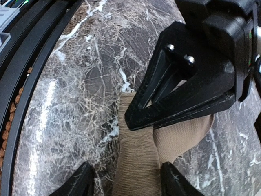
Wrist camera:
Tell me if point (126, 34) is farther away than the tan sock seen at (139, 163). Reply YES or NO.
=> YES
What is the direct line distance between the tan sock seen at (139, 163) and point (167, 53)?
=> approx 8.2 centimetres
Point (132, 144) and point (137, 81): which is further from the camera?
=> Point (137, 81) is the farther one.
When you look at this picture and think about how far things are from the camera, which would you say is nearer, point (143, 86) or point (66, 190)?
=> It's point (66, 190).
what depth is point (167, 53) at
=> 9.9 centimetres, roughly.
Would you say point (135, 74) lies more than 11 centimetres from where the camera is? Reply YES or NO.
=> YES
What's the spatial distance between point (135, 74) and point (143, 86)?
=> Looks like 4.9 centimetres.
